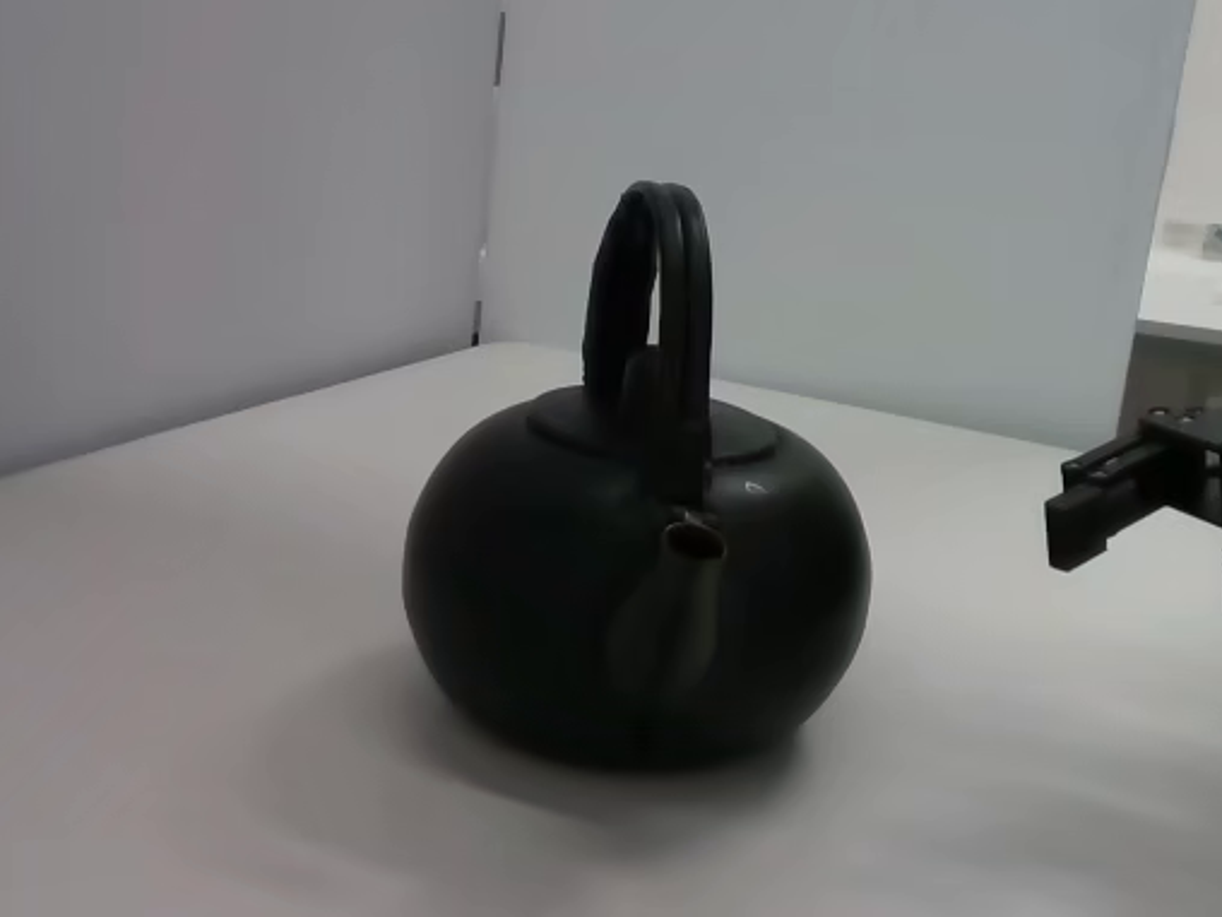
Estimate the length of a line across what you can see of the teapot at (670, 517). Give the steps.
True size ≈ 11.8 cm
Edges: (512, 409), (857, 646)
Size in the image = √((857 − 512)² + (646 − 409)²) = 419 px
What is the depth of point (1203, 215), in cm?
222.7
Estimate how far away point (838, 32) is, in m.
0.830
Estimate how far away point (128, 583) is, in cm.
48.9
